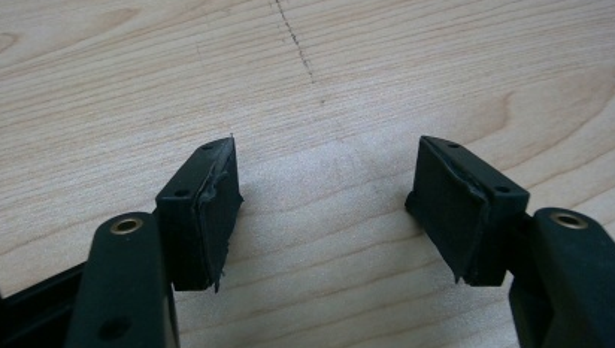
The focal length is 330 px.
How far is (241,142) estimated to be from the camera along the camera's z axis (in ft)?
0.385

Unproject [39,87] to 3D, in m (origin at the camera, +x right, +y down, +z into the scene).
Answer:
(-0.107, -0.035, 0.128)

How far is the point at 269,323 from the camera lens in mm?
91

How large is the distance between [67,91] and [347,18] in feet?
0.397

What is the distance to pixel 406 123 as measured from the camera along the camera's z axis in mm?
122

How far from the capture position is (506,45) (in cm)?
14.0

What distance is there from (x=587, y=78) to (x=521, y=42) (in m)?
0.029

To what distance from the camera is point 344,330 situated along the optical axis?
9.0 cm

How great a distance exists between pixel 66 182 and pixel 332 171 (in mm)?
91

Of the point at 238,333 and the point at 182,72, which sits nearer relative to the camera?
the point at 238,333

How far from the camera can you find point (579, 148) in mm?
118

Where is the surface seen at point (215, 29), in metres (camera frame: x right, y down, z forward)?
(-0.041, -0.064, 0.143)

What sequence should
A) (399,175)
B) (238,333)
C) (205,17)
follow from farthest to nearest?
(205,17), (399,175), (238,333)

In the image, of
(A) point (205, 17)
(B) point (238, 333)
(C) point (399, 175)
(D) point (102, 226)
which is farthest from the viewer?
(A) point (205, 17)

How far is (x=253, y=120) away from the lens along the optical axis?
12.2 cm

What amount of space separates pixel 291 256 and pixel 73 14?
0.491 feet

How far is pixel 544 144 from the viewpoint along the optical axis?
0.388 ft

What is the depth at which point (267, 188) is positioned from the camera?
0.109 meters

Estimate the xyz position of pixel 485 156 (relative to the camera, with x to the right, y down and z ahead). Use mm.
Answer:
(64, -6, 116)

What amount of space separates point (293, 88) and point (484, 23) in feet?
0.311

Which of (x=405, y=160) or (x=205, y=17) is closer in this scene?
(x=405, y=160)

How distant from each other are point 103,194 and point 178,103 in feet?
0.139

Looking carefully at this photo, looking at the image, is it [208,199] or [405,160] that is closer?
[208,199]
